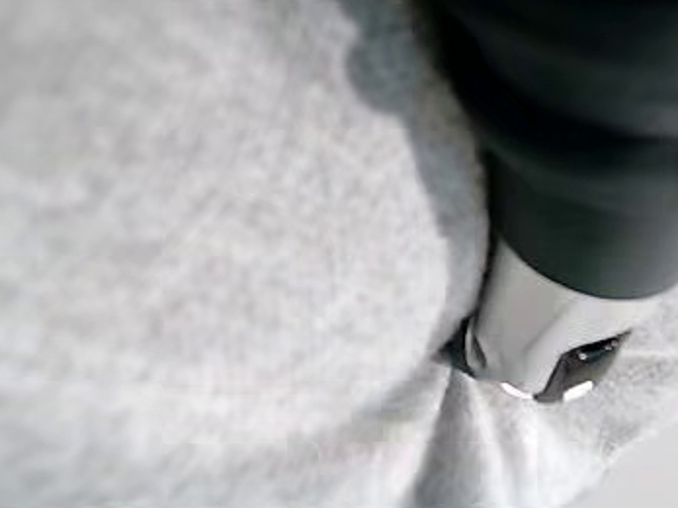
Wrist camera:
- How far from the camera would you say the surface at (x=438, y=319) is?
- ~3.2 inches
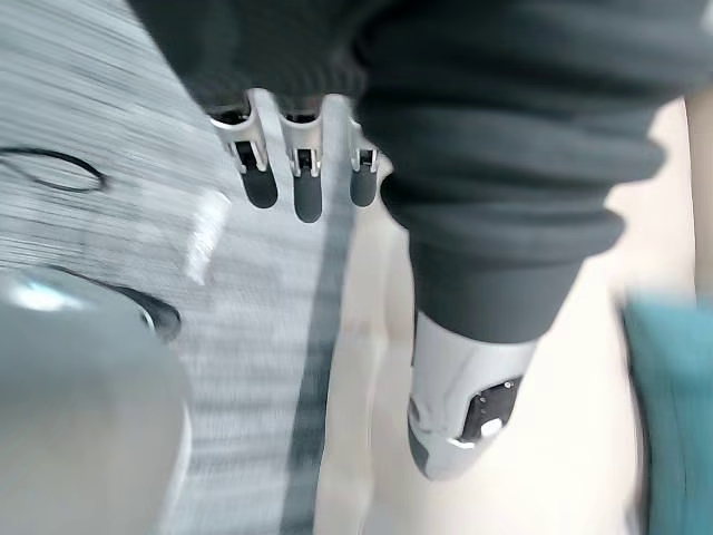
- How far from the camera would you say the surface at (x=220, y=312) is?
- ~22.3 inches
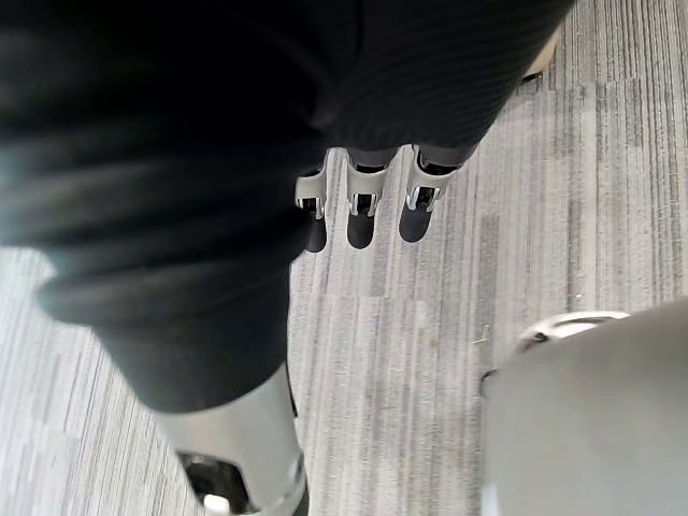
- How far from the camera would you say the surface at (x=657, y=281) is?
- ~18.3 inches
